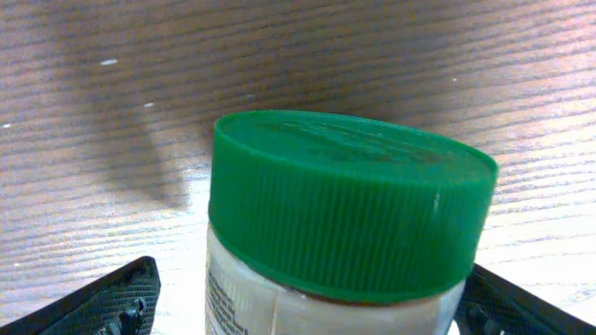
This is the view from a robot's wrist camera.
Q1. Is the jar leftward or rightward of the gripper?
A1. right

Q2. what depth is the jar at
[mm]
A2. 54 millimetres

